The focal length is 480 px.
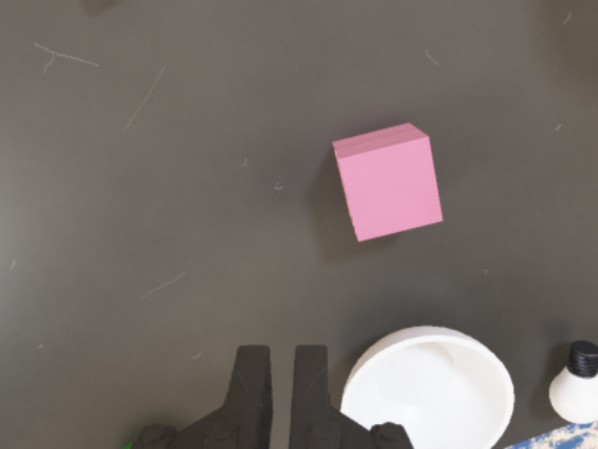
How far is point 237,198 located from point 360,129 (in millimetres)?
64

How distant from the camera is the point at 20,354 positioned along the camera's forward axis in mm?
250

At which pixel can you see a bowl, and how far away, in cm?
(431,389), 25.4 cm

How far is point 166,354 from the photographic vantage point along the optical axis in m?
0.251

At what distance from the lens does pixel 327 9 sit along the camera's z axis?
0.638 ft

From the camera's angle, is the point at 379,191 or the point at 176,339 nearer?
the point at 379,191

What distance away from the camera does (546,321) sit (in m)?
0.245

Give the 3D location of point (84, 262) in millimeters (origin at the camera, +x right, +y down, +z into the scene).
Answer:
(-100, 18, 233)

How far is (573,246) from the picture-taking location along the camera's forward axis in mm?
230

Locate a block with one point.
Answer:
[389, 181]

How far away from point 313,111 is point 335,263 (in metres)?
0.073

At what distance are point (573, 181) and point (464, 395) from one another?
0.121 m

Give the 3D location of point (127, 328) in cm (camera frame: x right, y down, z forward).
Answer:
(-8.5, 5.2, 24.5)

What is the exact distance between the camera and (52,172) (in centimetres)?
21.8

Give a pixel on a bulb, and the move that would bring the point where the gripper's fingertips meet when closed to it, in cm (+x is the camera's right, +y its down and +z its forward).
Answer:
(579, 386), offset (14.5, 3.4, 9.1)

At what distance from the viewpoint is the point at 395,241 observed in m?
0.229

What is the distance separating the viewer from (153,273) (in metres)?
0.235

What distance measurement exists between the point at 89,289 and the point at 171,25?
0.128 meters
